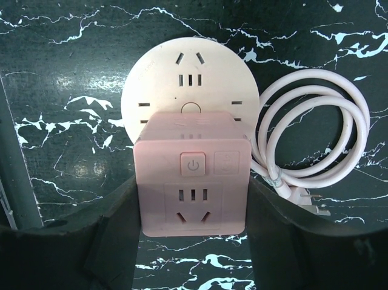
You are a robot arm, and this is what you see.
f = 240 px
the small pink plug at (308, 203) depth along approach from the gripper tips: 2.4 cm.
distance, fingertips to the pink plastic cube socket at (193, 175): 2.9 cm.
the small pink plug at (308, 203) horizontal side vs hand: Right.
